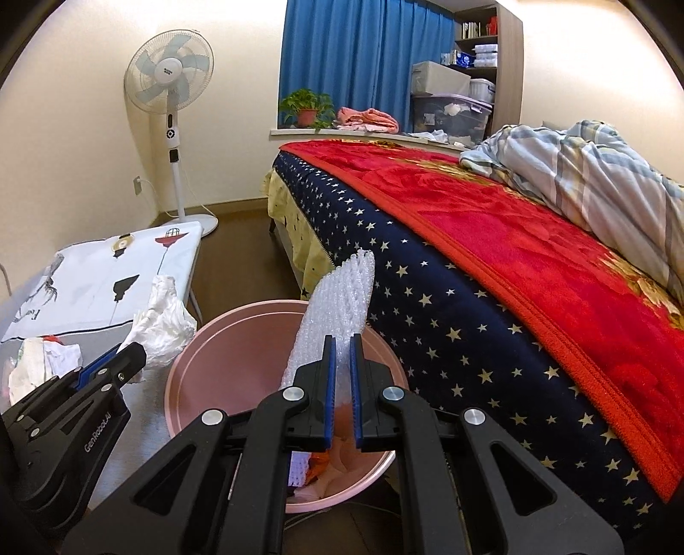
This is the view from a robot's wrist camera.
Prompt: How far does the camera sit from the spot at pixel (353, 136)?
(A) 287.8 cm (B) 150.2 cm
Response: (B) 150.2 cm

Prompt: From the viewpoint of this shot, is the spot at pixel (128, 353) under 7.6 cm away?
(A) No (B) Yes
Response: (A) No

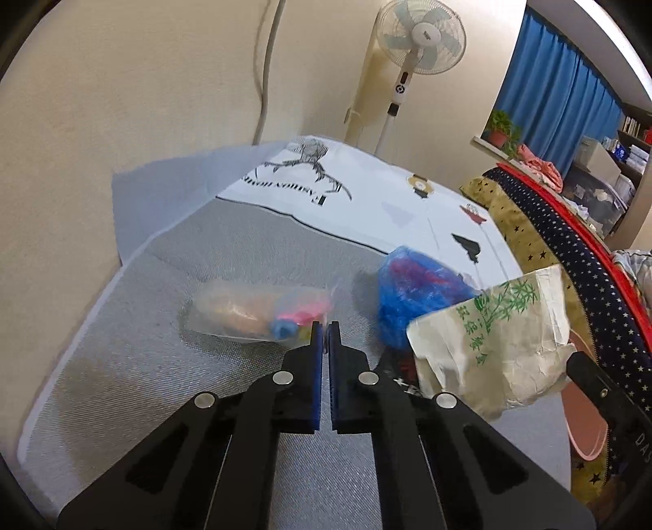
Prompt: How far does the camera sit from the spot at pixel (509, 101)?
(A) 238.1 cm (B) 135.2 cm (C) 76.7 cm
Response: (B) 135.2 cm

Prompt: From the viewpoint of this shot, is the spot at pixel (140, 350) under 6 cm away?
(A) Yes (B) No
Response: (B) No

